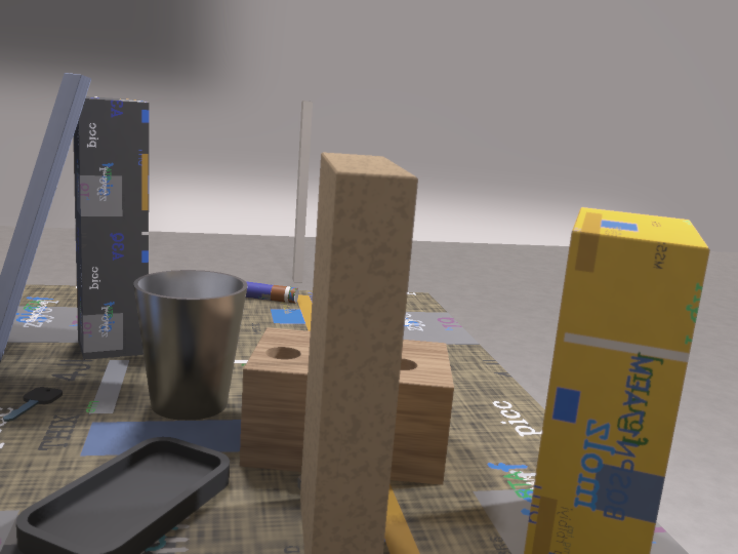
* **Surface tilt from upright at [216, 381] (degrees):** 8 deg
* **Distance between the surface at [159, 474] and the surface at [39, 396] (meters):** 0.156 m
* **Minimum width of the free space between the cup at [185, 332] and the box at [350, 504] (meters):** 0.114 m
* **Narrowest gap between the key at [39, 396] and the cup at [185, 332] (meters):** 0.067 m
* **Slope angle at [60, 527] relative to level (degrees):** 0 deg
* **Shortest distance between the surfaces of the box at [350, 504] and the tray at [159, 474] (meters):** 0.047 m
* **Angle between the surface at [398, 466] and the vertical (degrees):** 0 deg
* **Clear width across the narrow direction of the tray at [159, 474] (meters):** 0.054 m
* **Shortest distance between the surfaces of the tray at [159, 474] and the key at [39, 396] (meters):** 0.110 m
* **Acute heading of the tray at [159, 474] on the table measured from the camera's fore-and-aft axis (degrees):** 23 deg
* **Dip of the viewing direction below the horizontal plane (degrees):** 14 deg
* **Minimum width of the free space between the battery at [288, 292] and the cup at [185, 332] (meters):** 0.253 m
